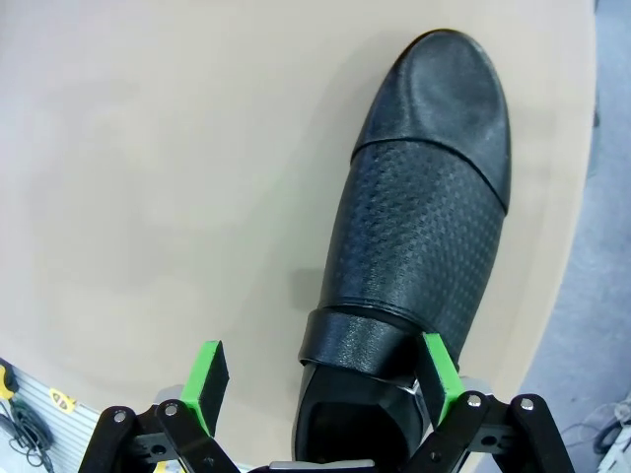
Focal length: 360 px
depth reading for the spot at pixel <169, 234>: 0.231 m
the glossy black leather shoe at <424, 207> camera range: 0.138 m
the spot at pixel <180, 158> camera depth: 0.214 m
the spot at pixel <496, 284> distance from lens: 0.206 m
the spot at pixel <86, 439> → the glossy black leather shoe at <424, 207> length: 0.793 m
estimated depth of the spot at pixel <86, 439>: 0.558 m
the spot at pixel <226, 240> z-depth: 0.225 m
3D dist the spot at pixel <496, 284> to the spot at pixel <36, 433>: 0.957 m
